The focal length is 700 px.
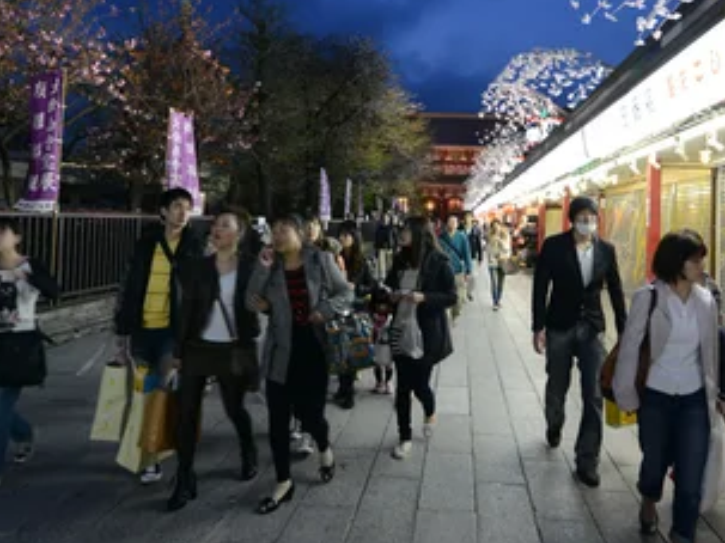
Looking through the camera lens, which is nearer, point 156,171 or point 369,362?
point 369,362

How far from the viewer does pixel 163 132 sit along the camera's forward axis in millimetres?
23307

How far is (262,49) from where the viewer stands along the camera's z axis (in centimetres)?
2910

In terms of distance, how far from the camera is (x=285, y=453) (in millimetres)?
4961

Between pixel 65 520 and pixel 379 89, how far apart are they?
29723mm

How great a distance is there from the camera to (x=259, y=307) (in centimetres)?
479

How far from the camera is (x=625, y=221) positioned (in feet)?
50.2

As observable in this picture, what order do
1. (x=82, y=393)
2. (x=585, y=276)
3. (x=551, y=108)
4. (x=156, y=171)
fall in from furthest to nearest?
(x=156, y=171), (x=551, y=108), (x=82, y=393), (x=585, y=276)

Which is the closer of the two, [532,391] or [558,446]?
[558,446]

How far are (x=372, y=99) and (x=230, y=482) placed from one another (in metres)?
28.7

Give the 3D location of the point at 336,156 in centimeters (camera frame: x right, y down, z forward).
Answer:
(-114, -540, 3262)

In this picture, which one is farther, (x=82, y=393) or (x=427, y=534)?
(x=82, y=393)

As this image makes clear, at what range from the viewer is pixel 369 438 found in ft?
21.1

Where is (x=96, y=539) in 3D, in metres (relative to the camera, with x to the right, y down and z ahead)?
(-1.51, 1.53, 4.49)

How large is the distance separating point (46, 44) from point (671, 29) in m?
14.4

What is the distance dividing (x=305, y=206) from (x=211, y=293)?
96.2 ft

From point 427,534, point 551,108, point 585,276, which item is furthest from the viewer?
point 551,108

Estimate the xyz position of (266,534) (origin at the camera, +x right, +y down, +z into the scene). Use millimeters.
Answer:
(-543, 1542, 4490)

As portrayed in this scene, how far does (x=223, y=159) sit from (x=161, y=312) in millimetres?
23115

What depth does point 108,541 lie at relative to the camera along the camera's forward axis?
176 inches

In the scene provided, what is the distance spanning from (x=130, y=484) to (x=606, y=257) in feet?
12.8

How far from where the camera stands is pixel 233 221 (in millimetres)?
4923

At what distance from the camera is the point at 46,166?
35.2 ft
